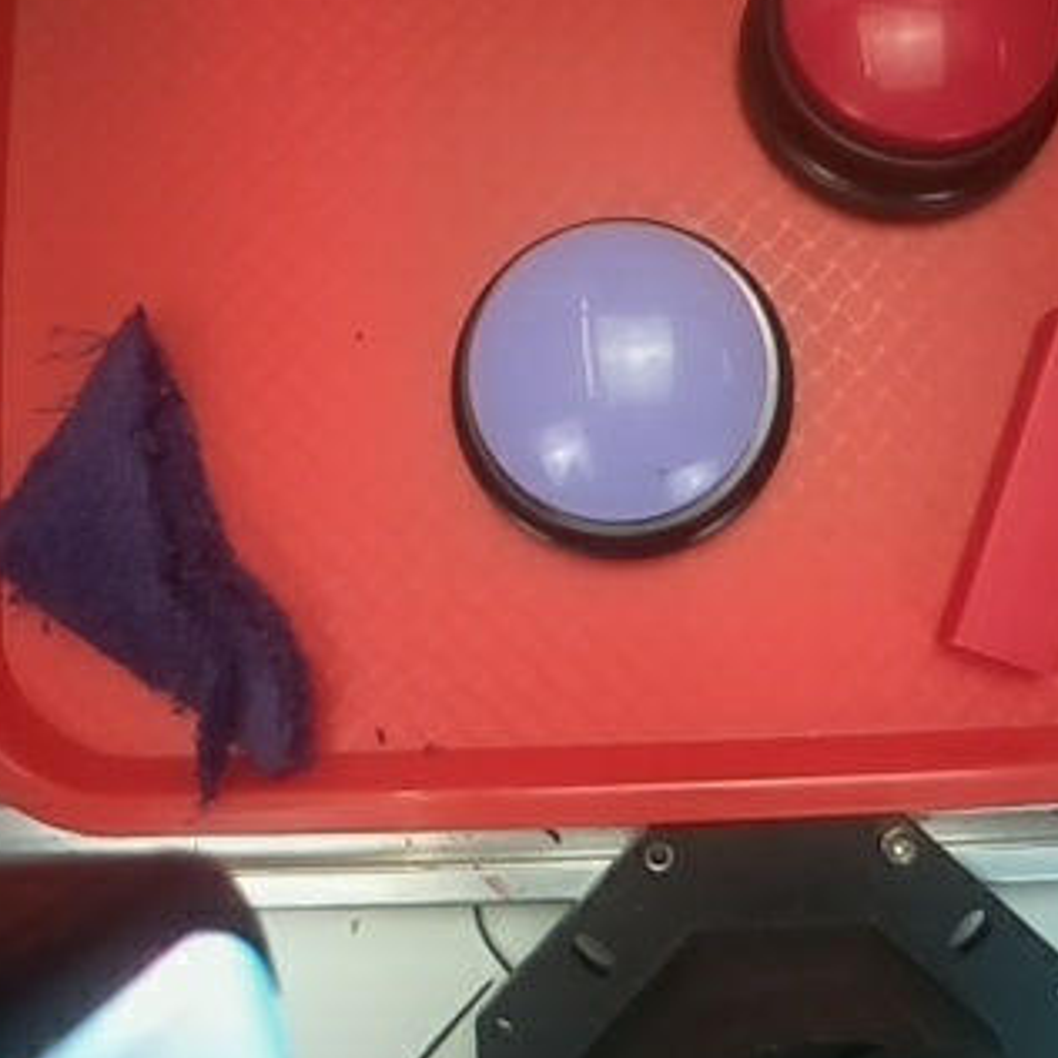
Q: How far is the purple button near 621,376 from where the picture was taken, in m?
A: 0.259 m.
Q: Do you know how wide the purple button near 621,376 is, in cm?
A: 7.8 cm.
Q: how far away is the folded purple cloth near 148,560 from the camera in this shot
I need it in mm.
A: 263 mm.
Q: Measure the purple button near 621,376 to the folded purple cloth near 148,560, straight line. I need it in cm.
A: 12.3 cm.
